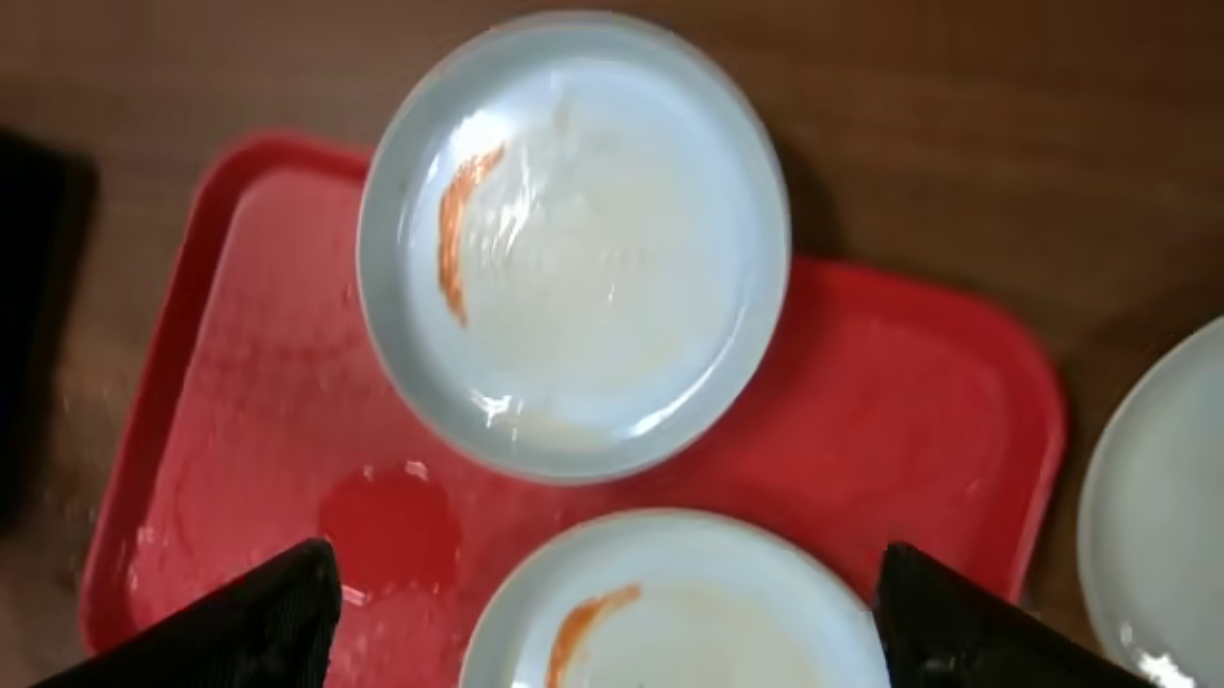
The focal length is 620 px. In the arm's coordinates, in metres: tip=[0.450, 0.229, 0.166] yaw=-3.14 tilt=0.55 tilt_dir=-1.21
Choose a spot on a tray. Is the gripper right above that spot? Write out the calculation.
Tray: pixel (886, 440)
Where the gripper would land: (694, 455)
Gap right in the image ≈ 0.076 m
Gap up in the image ≈ 0.008 m
Image right, in the arm's axes = (cos(yaw), sin(yaw)) = (cos(-3.14), sin(-3.14)) = (-1.000, -0.002)
Image up, in the arm's axes = (-sin(yaw), cos(yaw)) = (0.002, -1.000)
Move = gap right × image right + gap up × image up = 0.076 × (-1.000, -0.002) + 0.008 × (0.002, -1.000) = (-0.076, -0.008) m
Target = tip + move = (0.450, 0.229) + (-0.076, -0.008) = (0.374, 0.221) m
Length of the move = √((-0.076)² + (-0.008)²) = 0.076 m
Lined up (within 0.02 m)? 0.076 ≥ 0.02, so no
